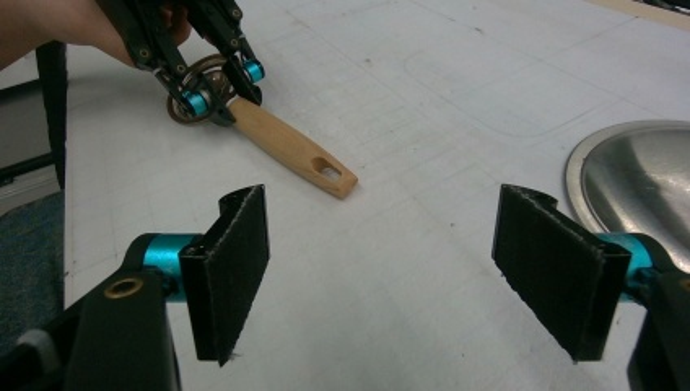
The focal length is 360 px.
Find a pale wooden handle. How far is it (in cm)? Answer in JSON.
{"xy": [288, 150], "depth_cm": 22.9}
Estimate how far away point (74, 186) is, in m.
0.246
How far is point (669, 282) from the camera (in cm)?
6.3
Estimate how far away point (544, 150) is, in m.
0.226
